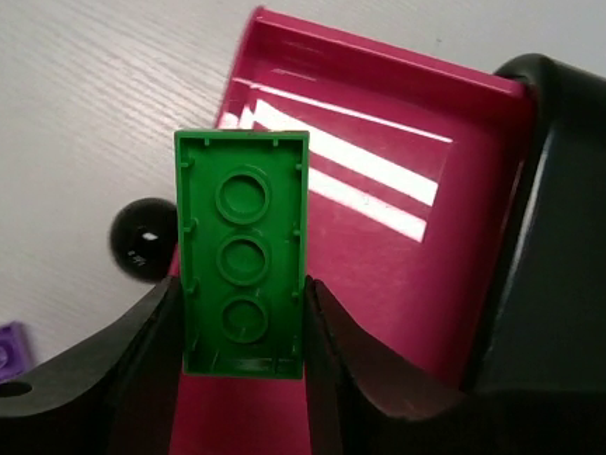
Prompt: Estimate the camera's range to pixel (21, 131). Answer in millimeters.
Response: 310 mm.

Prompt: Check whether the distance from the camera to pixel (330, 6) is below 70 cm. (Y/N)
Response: Y.

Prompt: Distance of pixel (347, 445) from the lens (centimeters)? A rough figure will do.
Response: 7 cm.

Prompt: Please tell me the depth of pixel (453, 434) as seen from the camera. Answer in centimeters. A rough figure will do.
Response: 4 cm.

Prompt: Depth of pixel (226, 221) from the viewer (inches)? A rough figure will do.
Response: 5 in.

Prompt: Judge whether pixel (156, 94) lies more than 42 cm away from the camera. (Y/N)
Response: N.

